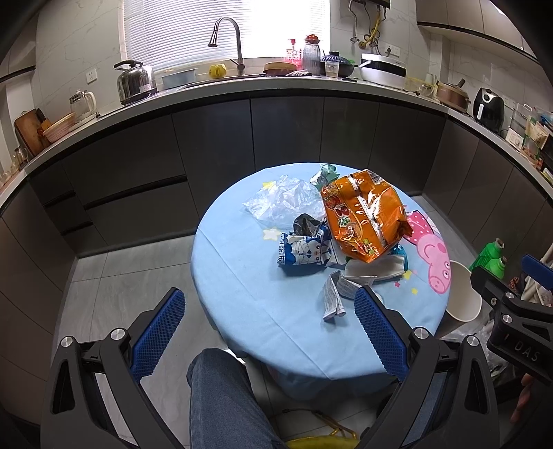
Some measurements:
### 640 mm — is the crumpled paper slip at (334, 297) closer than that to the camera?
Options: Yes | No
Yes

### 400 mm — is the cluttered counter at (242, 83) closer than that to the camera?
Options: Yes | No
No

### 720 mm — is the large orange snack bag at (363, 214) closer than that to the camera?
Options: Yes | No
Yes

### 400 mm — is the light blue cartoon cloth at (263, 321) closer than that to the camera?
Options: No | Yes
Yes

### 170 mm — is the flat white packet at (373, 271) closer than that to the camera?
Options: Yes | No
No

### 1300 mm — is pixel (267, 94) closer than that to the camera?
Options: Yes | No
Yes

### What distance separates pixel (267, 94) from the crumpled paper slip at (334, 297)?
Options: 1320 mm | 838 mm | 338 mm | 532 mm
838 mm

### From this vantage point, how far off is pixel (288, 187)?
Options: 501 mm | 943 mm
501 mm

